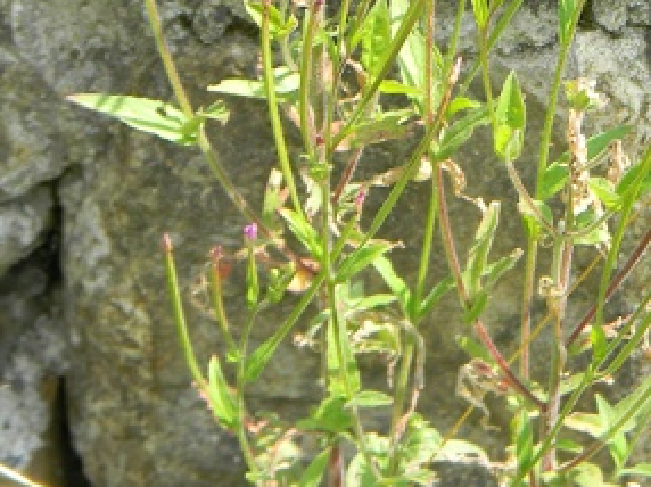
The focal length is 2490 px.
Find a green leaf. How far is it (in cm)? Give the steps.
Pixel: (151, 114)
Opposite edges: (69, 98), (221, 121)
Span in pixels = sqrt((221 - 69)^2 + (121 - 98)^2) = 154 px
True span ≈ 3.7 cm
Depth = focal length * true span / span in pixels = 2490 * 3.7 / 154 = 59.8 cm
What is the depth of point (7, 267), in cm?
76.4
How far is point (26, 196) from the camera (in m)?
0.755
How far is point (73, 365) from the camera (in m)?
0.770
